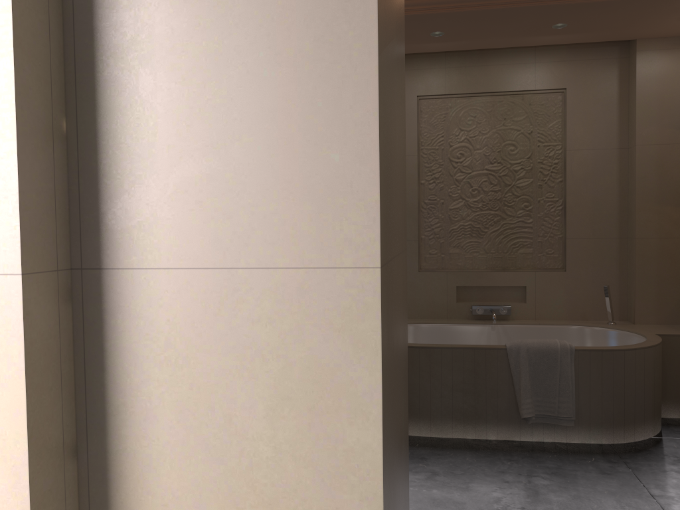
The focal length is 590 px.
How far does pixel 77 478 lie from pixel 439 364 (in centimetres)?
271

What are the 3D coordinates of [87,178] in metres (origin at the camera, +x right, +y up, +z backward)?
(-0.38, 0.12, -0.90)

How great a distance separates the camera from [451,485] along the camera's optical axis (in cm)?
280

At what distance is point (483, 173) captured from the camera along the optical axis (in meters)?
4.39

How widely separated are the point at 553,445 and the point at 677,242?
1.77 m

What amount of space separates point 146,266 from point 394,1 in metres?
0.71

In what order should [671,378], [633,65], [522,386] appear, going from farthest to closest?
[633,65], [671,378], [522,386]

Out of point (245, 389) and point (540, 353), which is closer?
point (245, 389)

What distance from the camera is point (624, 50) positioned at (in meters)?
4.18

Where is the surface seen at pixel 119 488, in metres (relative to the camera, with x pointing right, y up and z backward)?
(-0.34, -0.36, -0.91)

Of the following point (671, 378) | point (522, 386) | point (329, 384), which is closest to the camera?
point (329, 384)

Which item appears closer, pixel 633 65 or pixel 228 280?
pixel 228 280

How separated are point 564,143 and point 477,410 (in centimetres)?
209

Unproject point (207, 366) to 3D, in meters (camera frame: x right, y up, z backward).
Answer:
(-0.20, -0.17, -0.88)

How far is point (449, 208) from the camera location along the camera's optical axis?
4.44 meters

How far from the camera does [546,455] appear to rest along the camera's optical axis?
10.3 feet

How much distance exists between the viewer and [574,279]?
14.1 feet

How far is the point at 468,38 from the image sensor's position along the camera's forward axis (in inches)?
156

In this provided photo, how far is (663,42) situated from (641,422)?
253 centimetres

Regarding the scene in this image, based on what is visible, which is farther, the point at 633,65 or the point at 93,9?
the point at 633,65

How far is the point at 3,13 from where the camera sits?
787mm

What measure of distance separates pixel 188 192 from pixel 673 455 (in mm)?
3223

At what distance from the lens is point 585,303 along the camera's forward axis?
14.1 ft
